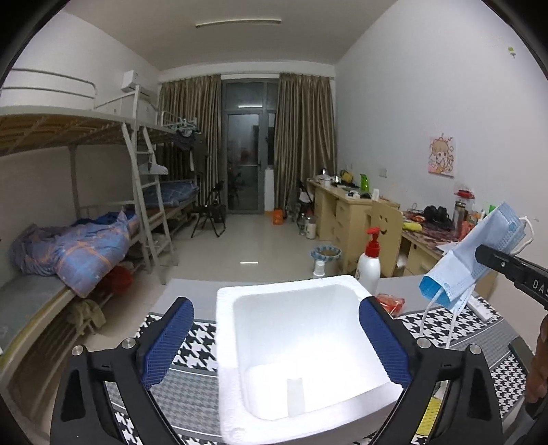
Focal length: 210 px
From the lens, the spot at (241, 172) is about 3.79 m away.
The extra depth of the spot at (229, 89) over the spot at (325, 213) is 0.61 m.
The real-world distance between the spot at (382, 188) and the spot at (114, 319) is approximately 2.89 m.
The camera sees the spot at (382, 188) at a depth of 2.14 m.
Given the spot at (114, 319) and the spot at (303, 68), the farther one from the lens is the spot at (303, 68).
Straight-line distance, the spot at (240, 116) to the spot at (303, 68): 1.55 m.
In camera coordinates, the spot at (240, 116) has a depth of 3.41 m.
